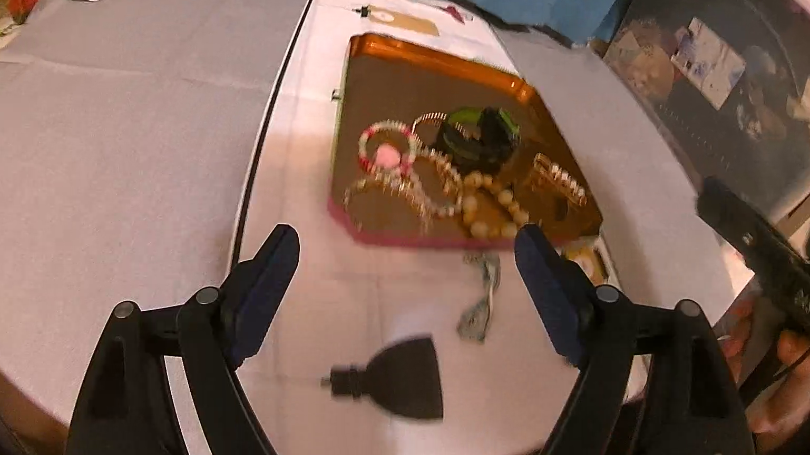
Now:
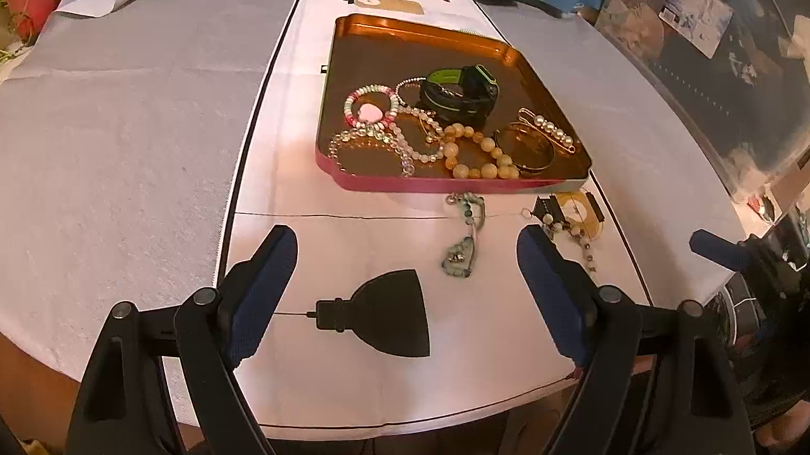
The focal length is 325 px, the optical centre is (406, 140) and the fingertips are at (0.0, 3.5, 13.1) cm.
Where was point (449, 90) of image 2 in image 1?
[467, 132]
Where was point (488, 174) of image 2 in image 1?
[506, 232]
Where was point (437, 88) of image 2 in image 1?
[456, 130]
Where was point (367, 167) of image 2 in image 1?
[382, 220]
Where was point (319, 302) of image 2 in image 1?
[333, 367]
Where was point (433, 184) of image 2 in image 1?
[451, 242]
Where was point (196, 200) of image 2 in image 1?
[191, 243]
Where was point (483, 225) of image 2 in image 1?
[499, 287]
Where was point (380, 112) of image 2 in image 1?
[397, 155]
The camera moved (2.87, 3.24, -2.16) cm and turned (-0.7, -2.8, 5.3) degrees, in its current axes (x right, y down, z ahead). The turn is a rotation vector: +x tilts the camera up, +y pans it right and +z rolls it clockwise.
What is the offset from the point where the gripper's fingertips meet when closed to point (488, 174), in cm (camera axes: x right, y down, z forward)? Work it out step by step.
Match in image 1: (506, 232)
Lens distortion: too large to triangulate
Depth: about 24.9 cm
Right of the camera: about 6.5 cm
Down from the camera: about 2.7 cm
Offset = (right, down, depth) - fingertips = (6.5, 2.7, 24.9) - (0.0, 3.5, 13.1) = (6.5, -0.8, 11.8) cm
Would the fingertips close on that exact spot? no
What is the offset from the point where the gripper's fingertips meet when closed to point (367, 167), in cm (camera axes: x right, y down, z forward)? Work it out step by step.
Match in image 1: (382, 220)
Lens distortion: small
Corrected for the turn = (382, 220) rotated by (0.7, 2.8, -5.3) degrees = (405, 217)
Parallax in y = 217 - 167 = 50 px
Pixels from centre = 217 - 140 = 77 px
Depth = (focal length * move down - pixels from centre * move ahead) / parallax = (325 * 3.24 - 77 * (-2.16)) / 50 = (1053 - (-166.32)) / 50 = 1219.32 / 50 = 24.4 cm
Right of the camera = (x - centre x) * depth / focal length = (367 - 406) * 24.4 / 325 = -2.9 cm
Down from the camera = (y - centre y) * depth / focal length = (167 - 140) * 24.4 / 325 = 2.0 cm
Offset = (right, down, depth) - fingertips = (-2.9, 2.0, 24.4) - (0.0, 3.5, 13.1) = (-2.9, -1.5, 11.3) cm
Would the fingertips close on that exact spot? no
